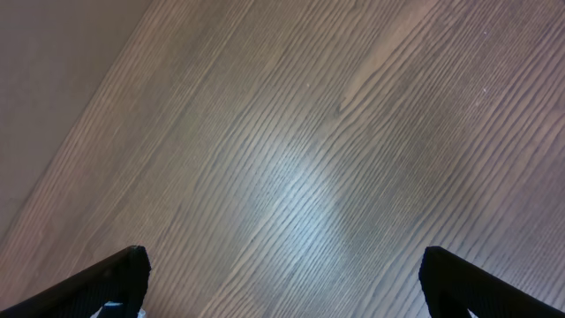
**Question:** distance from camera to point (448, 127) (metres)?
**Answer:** 0.362

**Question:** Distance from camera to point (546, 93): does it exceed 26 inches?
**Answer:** no

